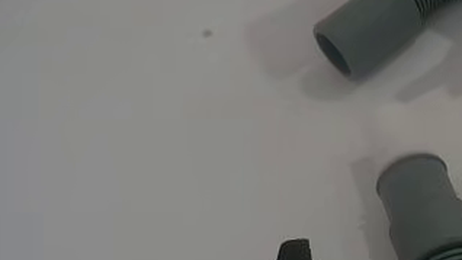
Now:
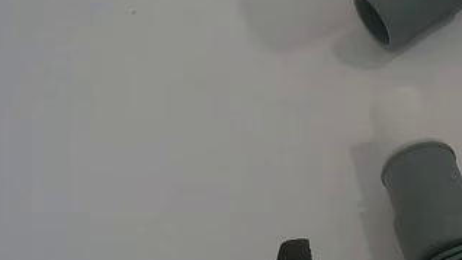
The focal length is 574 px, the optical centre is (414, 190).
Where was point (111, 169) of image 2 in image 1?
[103, 217]
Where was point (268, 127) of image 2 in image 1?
[245, 163]
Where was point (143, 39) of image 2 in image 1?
[124, 93]
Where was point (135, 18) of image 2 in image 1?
[116, 73]
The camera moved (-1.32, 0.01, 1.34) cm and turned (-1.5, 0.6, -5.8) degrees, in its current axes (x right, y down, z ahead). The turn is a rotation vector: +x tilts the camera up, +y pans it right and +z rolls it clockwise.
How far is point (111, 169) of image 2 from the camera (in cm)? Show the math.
In image 1: (103, 217)
Lens distortion: small
With the camera's turn undone = (103, 217) rotated by (1.5, -0.6, 5.8) degrees = (95, 170)
Parallax in x = 95 - 111 = -16 px
Pixels from centre = 95 - 414 = -319 px
Depth = (focal length · move right - pixels from centre · move ahead) / parallax = (574 · (-1.32) - (-319) · 1.34) / (-16) = (-757.68 - (-427.46)) / (-16) = -330.22 / (-16) = 20.6 cm
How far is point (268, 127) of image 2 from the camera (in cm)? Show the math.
In image 1: (245, 163)
Lens distortion: small
With the camera's turn undone = (245, 163) rotated by (1.5, -0.6, 5.8) degrees = (242, 130)
Parallax in x = 242 - 268 = -26 px
Pixels from centre = 242 - 414 = -172 px
Depth = (focal length · move right - pixels from centre · move ahead) / parallax = (574 · (-1.32) - (-172) · 1.34) / (-26) = (-757.68 - (-230.48)) / (-26) = -527.2 / (-26) = 20.3 cm
